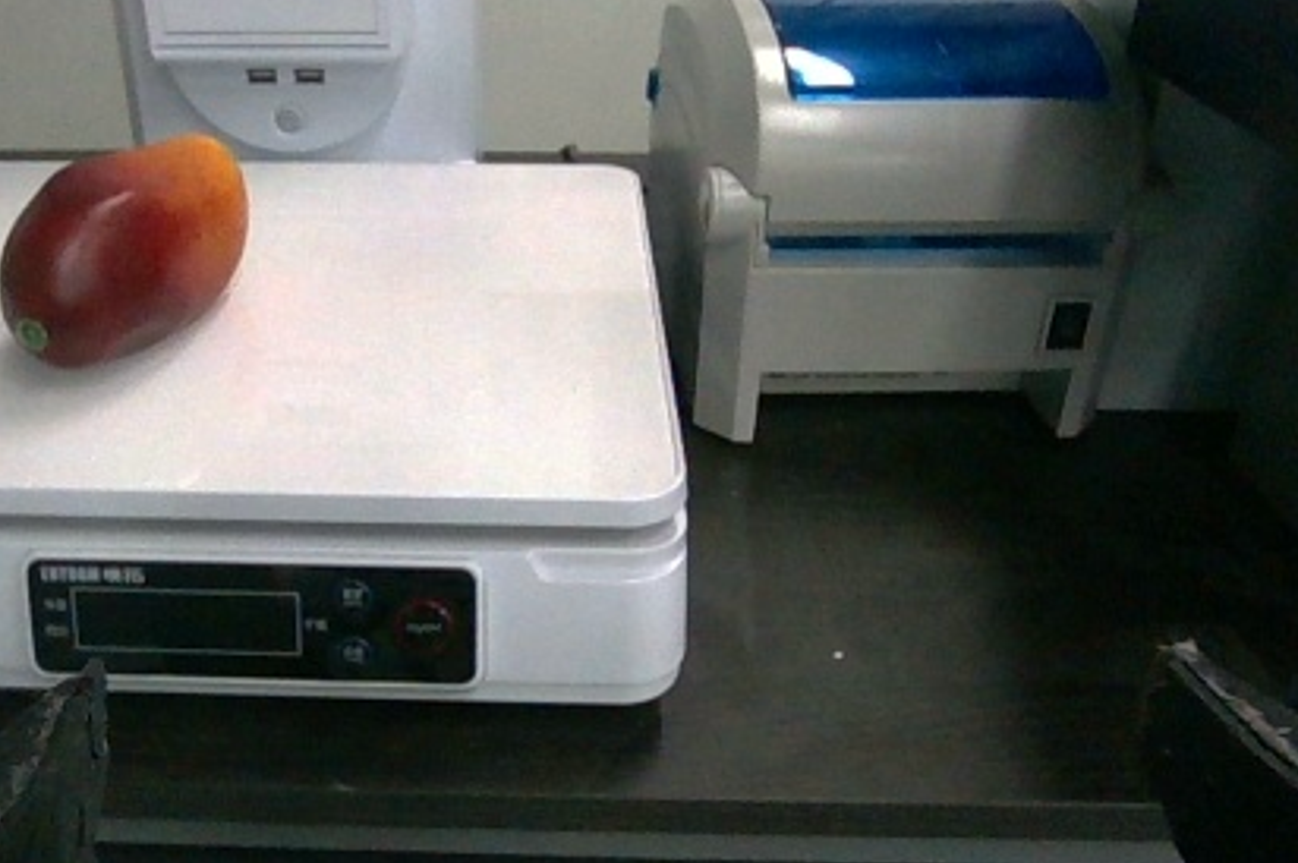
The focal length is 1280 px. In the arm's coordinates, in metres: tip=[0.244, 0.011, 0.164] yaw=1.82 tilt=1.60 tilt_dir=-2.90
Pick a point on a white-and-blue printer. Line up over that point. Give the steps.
White-and-blue printer: at (912, 193)
Where the gripper would land: below the picture
Error right in the picture: about 0.146 m
Error up in the picture: about 0.398 m
Picture right, in the arm's axes = (cos(yaw), sin(yaw)) = (cos(1.82), sin(1.82)) = (-0.247, 0.969)
Picture up, in the arm's axes = (-sin(yaw), cos(yaw)) = (-0.969, -0.247)
Move = error right * picture right + error up * picture up = 0.146 * (-0.247, 0.969) + 0.398 * (-0.969, -0.247) = (-0.422, 0.043) m
Target = tip + move = (0.244, 0.011) + (-0.422, 0.043) = (-0.178, 0.054) m
Length of the move = sqrt((-0.422)^2 + 0.043^2) = 0.424 m
Already lined up (within 0.02 m)? 0.424 >= 0.02, so no
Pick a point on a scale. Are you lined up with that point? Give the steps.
Scale: at (376, 370)
Where the gripper would land: below the picture
Error right in the picture: about -0.053 m
Error up in the picture: about 0.304 m
Picture right, in the arm's axes = (cos(yaw), sin(yaw)) = (cos(1.82), sin(1.82)) = (-0.247, 0.969)
Picture up, in the arm's axes = (-sin(yaw), cos(yaw)) = (-0.969, -0.247)
Move = error right * picture right + error up * picture up = -0.053 * (-0.247, 0.969) + 0.304 * (-0.969, -0.247) = (-0.281, -0.126) m
Target = tip + move = (0.244, 0.011) + (-0.281, -0.126) = (-0.037, -0.115) m
Length of the move = sqrt((-0.281)^2 + (-0.126)^2) = 0.308 m
Lined up (within 0.02 m)? 0.308 >= 0.02, so no
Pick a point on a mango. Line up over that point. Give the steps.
Mango: at (118, 250)
Where the gripper would land: below the picture
Error right in the picture: about -0.132 m
Error up in the picture: about 0.301 m
Picture right, in the arm's axes = (cos(yaw), sin(yaw)) = (cos(1.82), sin(1.82)) = (-0.247, 0.969)
Picture up, in the arm's axes = (-sin(yaw), cos(yaw)) = (-0.969, -0.247)
Move = error right * picture right + error up * picture up = -0.132 * (-0.247, 0.969) + 0.301 * (-0.969, -0.247) = (-0.259, -0.202) m
Target = tip + move = (0.244, 0.011) + (-0.259, -0.202) = (-0.015, -0.191) m
Length of the move = sqrt((-0.259)^2 + (-0.202)^2) = 0.328 m
Already lined up (within 0.02 m)? 0.328 >= 0.02, so no
